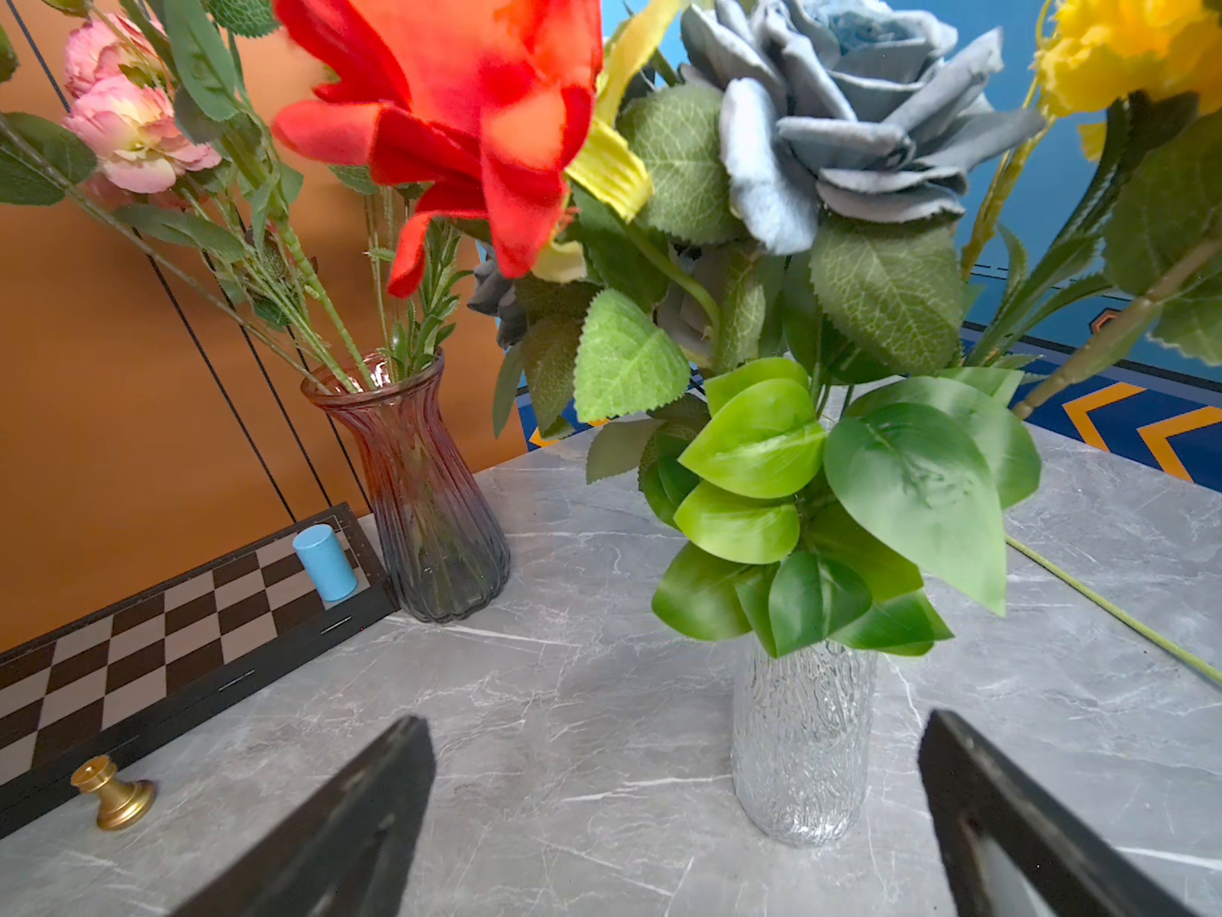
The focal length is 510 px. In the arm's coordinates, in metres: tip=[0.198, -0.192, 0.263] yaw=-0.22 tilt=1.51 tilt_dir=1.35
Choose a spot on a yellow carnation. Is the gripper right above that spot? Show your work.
Yellow carnation: pixel (1120, 46)
Where the gripper would land: below the image
Gap right in the image: about 0.113 m
Gap up in the image: about 0.097 m
Image right, in the arm's axes = (cos(yaw), sin(yaw)) = (cos(-0.22), sin(-0.22)) = (0.976, -0.218)
Image up, in the arm's axes = (-sin(yaw), cos(yaw)) = (0.218, 0.976)
Move = gap right * image right + gap up * image up = 0.113 * (0.976, -0.218) + 0.097 * (0.218, 0.976) = (0.131, 0.070) m
Goal = tip + move = (0.198, -0.192) + (0.131, 0.070) = (0.329, -0.122) m
Length of the move = sqrt(0.131^2 + 0.070^2) = 0.149 m
Lined up (within 0.02 m)? 0.149 >= 0.02, so no
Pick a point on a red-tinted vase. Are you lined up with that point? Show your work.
Red-tinted vase: pixel (447, 555)
Where the gripper would land: below the image
Gap right in the image: about -0.209 m
Gap up in the image: about 0.281 m
Image right, in the arm's axes = (cos(yaw), sin(yaw)) = (cos(-0.22), sin(-0.22)) = (0.976, -0.218)
Image up, in the arm's axes = (-sin(yaw), cos(yaw)) = (0.218, 0.976)
Move = gap right * image right + gap up * image up = -0.209 * (0.976, -0.218) + 0.281 * (0.218, 0.976) = (-0.143, 0.320) m
Goal = tip + move = (0.198, -0.192) + (-0.143, 0.320) = (0.055, 0.128) m
Length of the move = sqrt((-0.143)^2 + 0.320^2) = 0.350 m
Lined up (within 0.02 m)? 0.350 >= 0.02, so no
